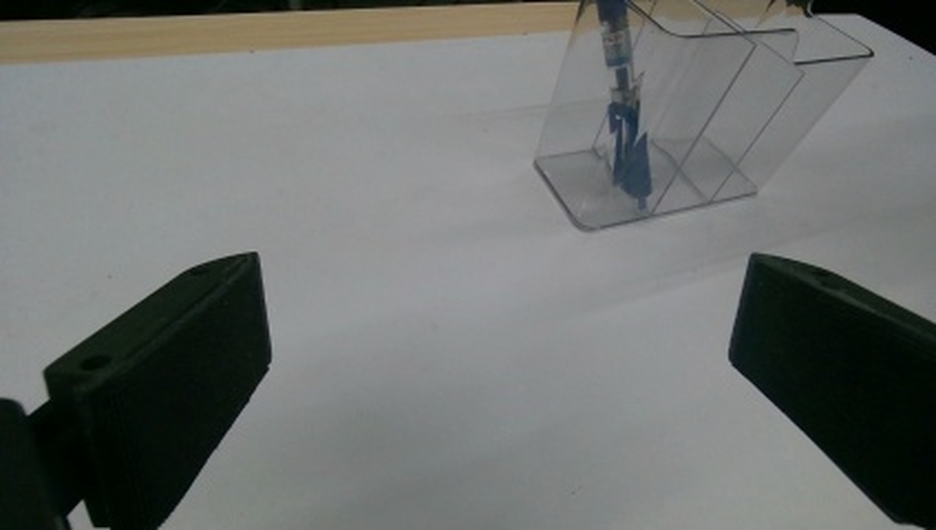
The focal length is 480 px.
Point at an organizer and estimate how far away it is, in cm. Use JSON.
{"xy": [700, 82], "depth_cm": 18.6}
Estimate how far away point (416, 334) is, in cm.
19.4
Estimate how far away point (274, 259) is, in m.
0.209
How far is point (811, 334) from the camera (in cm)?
7.7
